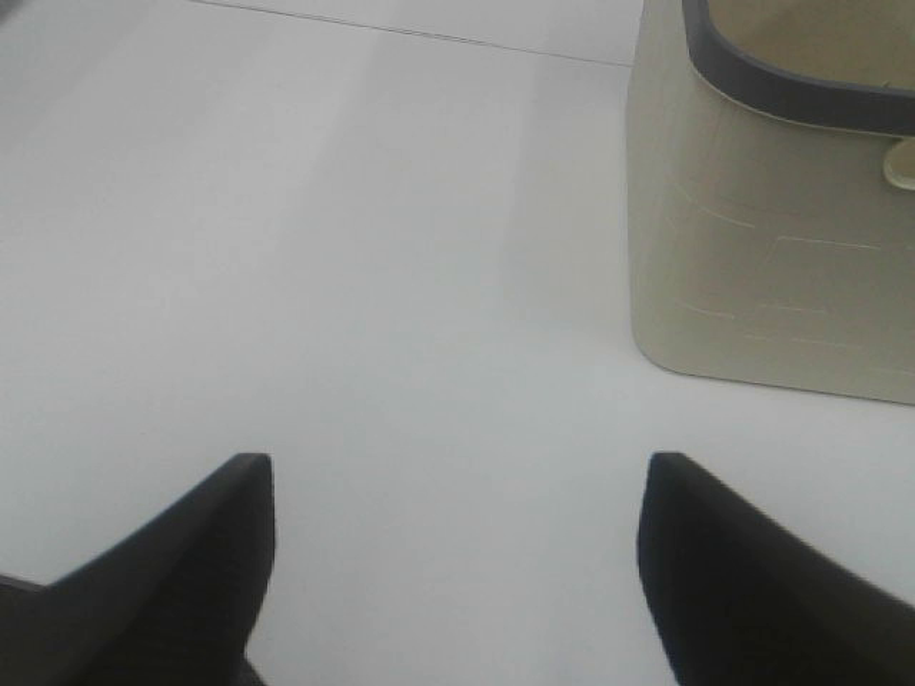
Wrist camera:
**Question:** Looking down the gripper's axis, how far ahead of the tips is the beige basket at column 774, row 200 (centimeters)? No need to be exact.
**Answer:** 22 centimeters.

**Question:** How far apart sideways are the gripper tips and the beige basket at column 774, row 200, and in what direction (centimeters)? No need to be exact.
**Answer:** Right: 15 centimeters.

